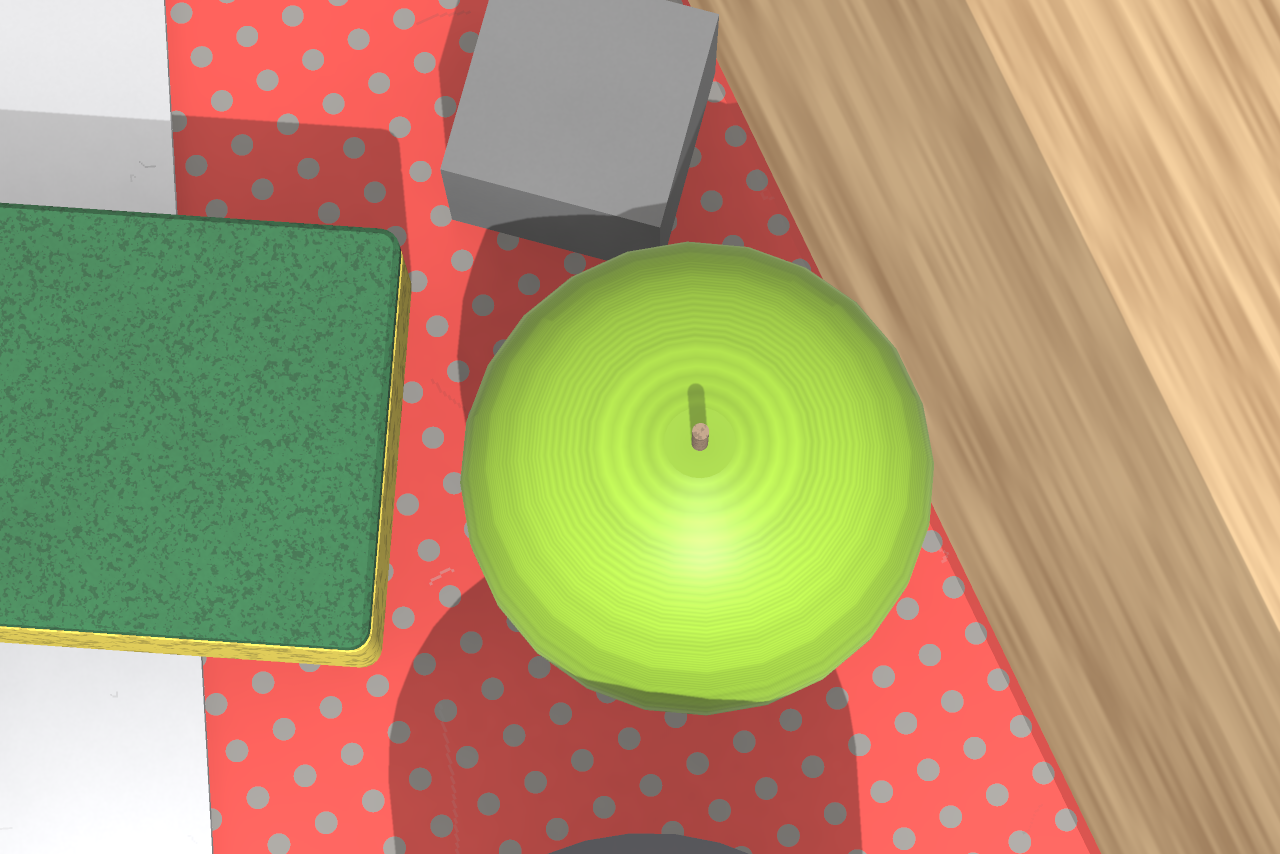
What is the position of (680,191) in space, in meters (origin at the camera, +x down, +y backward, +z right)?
(-0.040, -0.625, 0.007)

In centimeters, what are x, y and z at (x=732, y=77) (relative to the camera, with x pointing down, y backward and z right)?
(-12.5, -133.1, 3.3)

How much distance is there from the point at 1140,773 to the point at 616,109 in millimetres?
735

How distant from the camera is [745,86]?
133.0 centimetres

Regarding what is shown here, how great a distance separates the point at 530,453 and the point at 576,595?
0.074 ft

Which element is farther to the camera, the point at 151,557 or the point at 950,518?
the point at 950,518

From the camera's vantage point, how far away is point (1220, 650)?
51.04 inches

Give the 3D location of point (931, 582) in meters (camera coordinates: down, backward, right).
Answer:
(0.026, -0.620, 0.049)

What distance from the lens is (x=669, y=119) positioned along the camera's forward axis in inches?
23.47

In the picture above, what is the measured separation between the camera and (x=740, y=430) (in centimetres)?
55.5

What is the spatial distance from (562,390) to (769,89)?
2.556 ft

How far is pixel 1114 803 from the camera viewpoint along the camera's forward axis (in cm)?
128.8

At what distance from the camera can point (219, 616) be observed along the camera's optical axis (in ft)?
1.915

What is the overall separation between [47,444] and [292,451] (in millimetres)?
39

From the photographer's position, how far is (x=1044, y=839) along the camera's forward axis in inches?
24.14

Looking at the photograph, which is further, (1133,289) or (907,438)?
(1133,289)

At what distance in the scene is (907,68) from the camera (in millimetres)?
1331

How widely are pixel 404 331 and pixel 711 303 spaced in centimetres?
7.2

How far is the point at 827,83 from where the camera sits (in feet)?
4.365

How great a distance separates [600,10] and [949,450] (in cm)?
72.2
